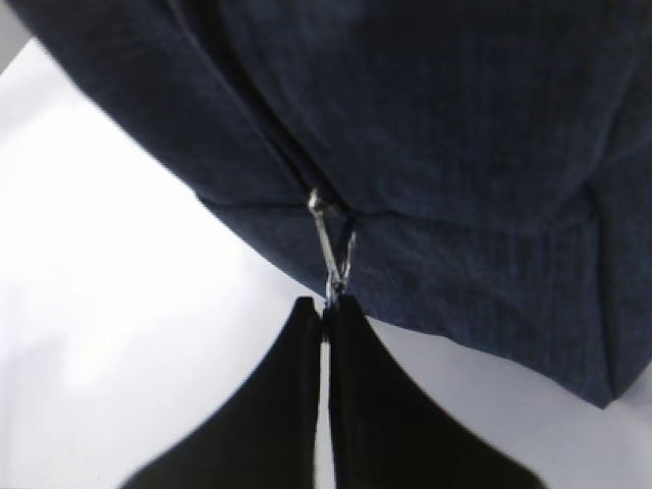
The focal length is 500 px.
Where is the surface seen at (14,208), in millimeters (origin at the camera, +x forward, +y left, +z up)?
(418, 260, 15)

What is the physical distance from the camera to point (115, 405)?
25.9 cm

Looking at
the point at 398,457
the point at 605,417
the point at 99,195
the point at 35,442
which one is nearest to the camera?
the point at 398,457

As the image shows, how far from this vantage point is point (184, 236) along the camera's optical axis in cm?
29.4

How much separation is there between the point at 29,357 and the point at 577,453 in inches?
12.11

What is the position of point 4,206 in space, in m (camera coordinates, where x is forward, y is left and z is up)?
(0.429, 0.276, 0.017)

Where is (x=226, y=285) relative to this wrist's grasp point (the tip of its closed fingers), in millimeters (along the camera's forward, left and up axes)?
(139, 52, -6)

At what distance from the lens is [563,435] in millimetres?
159

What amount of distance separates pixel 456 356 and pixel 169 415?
14.0 cm

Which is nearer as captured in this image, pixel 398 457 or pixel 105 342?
pixel 398 457

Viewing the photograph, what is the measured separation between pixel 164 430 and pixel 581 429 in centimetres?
17.7

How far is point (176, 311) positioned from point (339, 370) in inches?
7.90

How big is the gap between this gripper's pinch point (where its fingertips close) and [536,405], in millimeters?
90

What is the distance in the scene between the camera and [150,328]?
10.75 inches

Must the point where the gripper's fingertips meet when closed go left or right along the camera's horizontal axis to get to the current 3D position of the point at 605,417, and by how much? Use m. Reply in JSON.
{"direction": "right", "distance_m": 0.087}

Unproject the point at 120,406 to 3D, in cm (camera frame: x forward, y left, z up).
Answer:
(25.7, 10.6, -9.2)

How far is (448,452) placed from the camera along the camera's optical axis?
62 millimetres

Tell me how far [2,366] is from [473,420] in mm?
300

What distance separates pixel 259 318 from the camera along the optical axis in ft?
0.786

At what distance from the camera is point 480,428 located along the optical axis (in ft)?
0.566

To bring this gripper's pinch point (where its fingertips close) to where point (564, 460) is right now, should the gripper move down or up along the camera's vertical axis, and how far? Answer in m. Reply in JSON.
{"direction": "down", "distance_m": 0.047}

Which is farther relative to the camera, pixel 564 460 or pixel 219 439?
pixel 564 460

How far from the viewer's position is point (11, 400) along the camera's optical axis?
302 millimetres

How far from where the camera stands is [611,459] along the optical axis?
0.151m

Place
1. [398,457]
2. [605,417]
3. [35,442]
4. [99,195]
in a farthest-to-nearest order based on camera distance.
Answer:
[99,195] → [35,442] → [605,417] → [398,457]

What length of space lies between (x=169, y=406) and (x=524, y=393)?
162 millimetres
